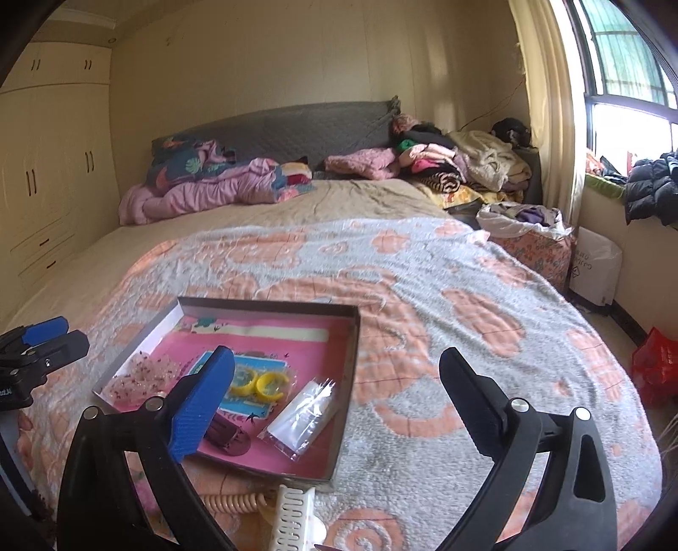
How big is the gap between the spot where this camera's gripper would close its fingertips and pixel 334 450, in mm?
107

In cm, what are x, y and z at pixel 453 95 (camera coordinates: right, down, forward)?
(103.8, -162.6, 171.6)

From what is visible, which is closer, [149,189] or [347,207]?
[347,207]

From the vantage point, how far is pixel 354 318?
33.0cm

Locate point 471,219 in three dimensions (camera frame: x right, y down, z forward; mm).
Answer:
(754, -330, 1295)

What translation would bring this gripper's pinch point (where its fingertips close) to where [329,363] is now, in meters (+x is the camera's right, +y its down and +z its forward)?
(-0.010, 0.062, 0.162)

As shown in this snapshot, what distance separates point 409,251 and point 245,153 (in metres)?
1.75

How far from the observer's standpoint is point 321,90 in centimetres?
174.4

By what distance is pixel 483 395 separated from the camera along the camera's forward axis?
0.07 m

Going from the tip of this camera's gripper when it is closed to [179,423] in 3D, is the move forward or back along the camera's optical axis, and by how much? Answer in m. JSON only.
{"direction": "back", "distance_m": 0.069}

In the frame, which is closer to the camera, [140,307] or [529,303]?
[529,303]

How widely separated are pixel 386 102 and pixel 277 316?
2.04 m

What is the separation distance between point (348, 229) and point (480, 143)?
4.358ft

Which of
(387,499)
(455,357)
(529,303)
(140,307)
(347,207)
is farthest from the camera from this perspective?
(347,207)

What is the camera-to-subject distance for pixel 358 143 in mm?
1757

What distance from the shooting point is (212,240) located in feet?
2.31

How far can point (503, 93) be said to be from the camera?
1.37 meters

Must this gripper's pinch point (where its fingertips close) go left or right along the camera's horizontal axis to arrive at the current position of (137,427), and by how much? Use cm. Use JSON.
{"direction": "left", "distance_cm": 6.1}

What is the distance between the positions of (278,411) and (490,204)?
154.1 centimetres

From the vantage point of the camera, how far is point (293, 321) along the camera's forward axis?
35.0 centimetres

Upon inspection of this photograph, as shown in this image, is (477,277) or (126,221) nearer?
(477,277)

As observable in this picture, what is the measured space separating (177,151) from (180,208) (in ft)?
1.51

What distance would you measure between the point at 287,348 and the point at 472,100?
2.56m

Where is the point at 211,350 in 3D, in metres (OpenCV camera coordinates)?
(-0.170, 0.097, 0.314)

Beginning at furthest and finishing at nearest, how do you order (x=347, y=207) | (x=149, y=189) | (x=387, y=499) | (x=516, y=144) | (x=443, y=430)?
(x=516, y=144)
(x=149, y=189)
(x=347, y=207)
(x=443, y=430)
(x=387, y=499)

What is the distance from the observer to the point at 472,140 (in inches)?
55.02

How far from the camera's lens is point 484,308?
13.89 inches
